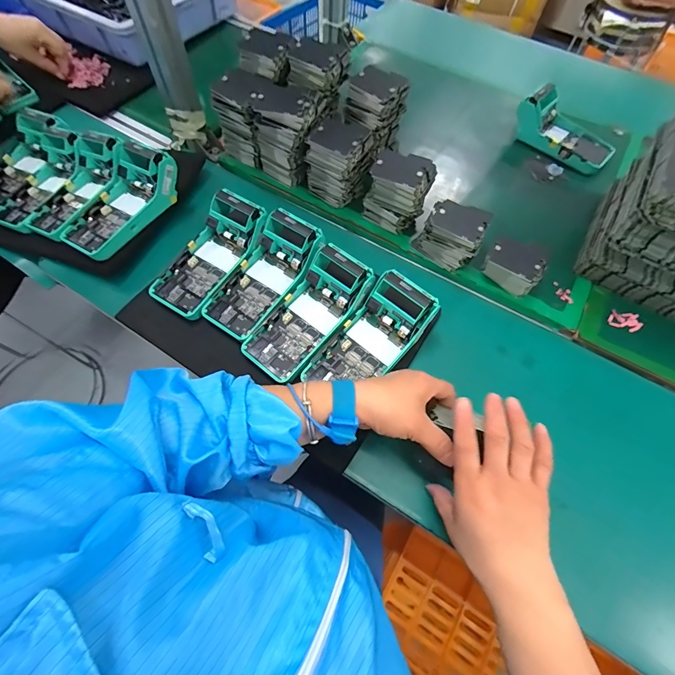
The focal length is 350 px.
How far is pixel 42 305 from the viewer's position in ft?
3.619

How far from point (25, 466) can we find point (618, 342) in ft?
2.006

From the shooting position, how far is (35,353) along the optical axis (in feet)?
3.760

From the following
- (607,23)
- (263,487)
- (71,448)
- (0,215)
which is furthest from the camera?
(607,23)

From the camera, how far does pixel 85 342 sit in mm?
1317

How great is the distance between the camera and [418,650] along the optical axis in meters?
0.549

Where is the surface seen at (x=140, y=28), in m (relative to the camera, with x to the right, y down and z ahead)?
(-0.252, -0.397, 0.451)

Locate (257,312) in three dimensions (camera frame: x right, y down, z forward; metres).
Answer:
(-0.102, -0.032, 0.447)

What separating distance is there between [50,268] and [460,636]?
0.819 meters

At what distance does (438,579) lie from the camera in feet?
1.939

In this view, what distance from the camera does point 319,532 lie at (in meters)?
0.269

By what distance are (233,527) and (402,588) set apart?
18.57 inches

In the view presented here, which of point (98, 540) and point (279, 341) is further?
point (279, 341)

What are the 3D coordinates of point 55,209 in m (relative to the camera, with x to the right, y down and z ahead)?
(-0.403, -0.183, 0.503)

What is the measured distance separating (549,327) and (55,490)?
0.532 meters

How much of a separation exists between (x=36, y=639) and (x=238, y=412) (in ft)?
0.567

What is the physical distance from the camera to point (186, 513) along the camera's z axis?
8.95 inches

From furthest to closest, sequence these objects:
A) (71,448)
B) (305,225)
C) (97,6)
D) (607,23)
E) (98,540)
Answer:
(607,23), (97,6), (305,225), (71,448), (98,540)

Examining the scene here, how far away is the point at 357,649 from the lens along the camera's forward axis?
221 millimetres

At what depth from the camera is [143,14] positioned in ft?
1.434

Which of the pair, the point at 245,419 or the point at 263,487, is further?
the point at 263,487

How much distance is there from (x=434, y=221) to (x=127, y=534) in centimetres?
42.7
